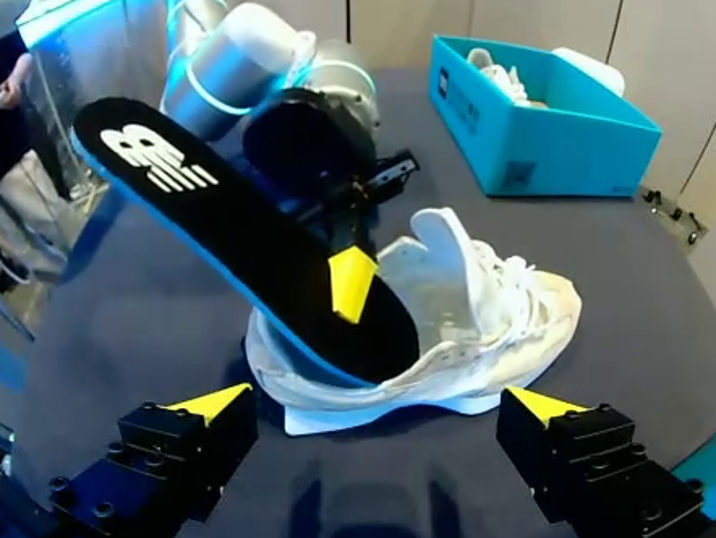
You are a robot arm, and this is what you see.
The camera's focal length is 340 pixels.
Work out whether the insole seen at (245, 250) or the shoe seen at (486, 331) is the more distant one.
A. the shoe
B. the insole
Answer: A. the shoe
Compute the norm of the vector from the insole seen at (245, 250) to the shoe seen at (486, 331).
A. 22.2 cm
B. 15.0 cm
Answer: B. 15.0 cm
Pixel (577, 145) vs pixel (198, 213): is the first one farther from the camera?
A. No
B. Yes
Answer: B. Yes
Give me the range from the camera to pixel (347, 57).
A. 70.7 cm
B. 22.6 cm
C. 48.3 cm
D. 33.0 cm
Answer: D. 33.0 cm
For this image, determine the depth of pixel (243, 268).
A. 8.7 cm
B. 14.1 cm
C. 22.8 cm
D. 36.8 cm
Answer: B. 14.1 cm
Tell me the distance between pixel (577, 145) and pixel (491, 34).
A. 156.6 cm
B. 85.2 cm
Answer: A. 156.6 cm
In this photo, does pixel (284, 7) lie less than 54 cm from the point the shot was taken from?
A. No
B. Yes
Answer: A. No
